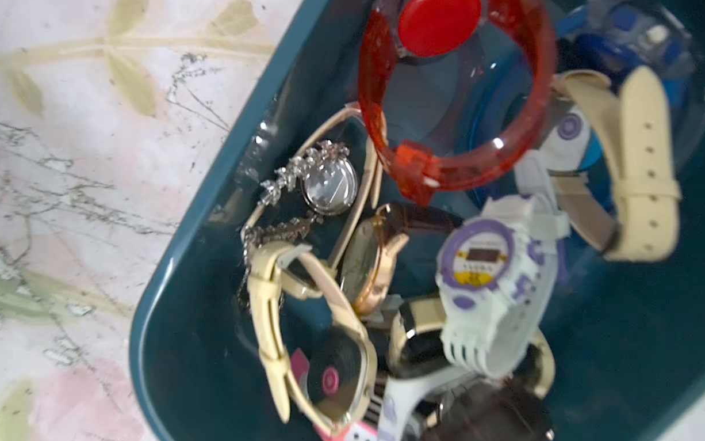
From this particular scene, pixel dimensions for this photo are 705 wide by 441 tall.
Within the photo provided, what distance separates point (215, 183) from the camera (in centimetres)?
11.3

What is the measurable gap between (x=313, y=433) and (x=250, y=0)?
0.182 meters

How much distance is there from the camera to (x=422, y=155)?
12.2 centimetres

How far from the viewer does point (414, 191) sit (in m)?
0.132

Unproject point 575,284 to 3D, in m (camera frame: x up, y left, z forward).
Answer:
(-0.028, -0.102, 0.180)

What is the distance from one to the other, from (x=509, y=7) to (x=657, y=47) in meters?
0.048

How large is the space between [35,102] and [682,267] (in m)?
0.276

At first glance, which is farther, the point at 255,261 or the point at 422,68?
the point at 422,68

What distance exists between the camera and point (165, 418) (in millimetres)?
130

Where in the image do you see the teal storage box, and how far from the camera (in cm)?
[180, 364], 14.6 cm

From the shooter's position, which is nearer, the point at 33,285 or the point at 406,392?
the point at 406,392

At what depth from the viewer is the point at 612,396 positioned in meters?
0.141

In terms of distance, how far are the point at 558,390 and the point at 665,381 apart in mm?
39

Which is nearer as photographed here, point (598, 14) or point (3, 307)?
point (598, 14)

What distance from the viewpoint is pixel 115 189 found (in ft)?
0.592

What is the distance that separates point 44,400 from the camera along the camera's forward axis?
0.665 feet

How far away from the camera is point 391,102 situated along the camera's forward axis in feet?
0.561

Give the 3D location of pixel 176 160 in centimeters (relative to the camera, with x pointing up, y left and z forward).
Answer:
(2.5, 8.2, 17.8)
